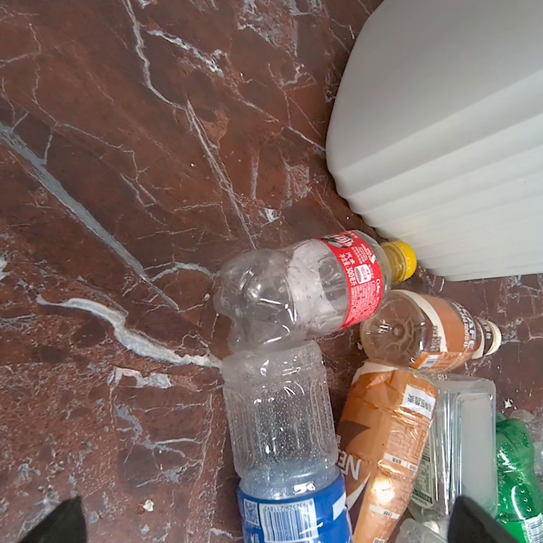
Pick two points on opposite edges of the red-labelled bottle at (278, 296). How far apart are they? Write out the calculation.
True size ≈ 11.5 cm
Endpoints: (215, 309), (389, 274)
Size in the image = sqrt((389 - 215)^2 + (309 - 274)^2) = 177 px
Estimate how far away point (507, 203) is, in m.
0.25
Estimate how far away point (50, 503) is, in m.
0.21
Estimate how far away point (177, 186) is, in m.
0.27
